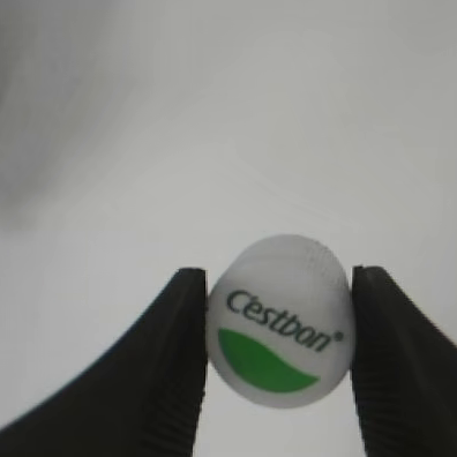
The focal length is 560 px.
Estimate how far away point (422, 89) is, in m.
0.26
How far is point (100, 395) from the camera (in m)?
0.07
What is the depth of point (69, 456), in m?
0.06
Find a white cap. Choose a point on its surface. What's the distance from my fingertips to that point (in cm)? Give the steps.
Where the fingertips would meet: at (281, 309), depth ≈ 12.1 cm
White cap: at (281, 335), depth ≈ 10.5 cm
Ahead = object depth - fingertip depth = 10.5 - 12.1 = -1.6 cm
Right of the fingertips ≈ 0.0 cm
Down from the fingertips ≈ 0.1 cm
Distance = √(ahead² + right² + down²) = √((-1.6)² + 0.0² + 0.1²) = 1.6 cm
